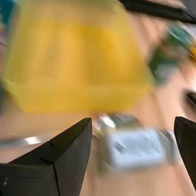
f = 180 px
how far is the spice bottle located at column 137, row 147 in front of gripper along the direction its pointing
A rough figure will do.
8cm.
